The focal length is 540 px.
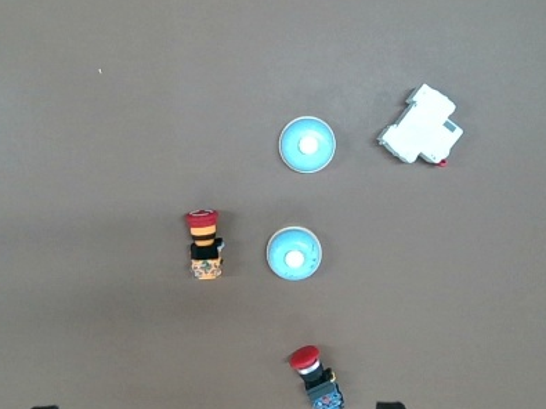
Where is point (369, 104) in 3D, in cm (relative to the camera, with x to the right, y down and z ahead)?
(10.9, -11.3, 61.4)

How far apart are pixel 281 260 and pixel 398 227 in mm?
145

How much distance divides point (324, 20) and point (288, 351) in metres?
0.389

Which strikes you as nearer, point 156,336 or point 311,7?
point 311,7

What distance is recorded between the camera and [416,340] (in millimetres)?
643

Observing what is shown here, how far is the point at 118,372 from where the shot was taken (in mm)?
652

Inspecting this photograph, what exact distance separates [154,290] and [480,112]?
431 mm

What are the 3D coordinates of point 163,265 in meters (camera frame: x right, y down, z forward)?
(-0.131, 0.074, 0.637)

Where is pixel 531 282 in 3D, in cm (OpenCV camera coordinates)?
(30.2, 9.2, 63.3)

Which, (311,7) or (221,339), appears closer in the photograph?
(311,7)

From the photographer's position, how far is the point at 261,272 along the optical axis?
0.637m

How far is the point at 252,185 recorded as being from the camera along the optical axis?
62.6 centimetres

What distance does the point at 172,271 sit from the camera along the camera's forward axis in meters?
0.637

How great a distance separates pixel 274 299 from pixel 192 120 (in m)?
0.231

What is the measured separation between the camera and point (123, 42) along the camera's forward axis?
0.609 metres

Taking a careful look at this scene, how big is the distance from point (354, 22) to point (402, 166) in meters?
0.170

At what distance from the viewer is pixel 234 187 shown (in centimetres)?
62.6

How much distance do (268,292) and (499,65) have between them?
0.367 meters

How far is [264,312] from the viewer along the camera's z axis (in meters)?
0.642

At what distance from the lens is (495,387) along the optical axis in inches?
25.51
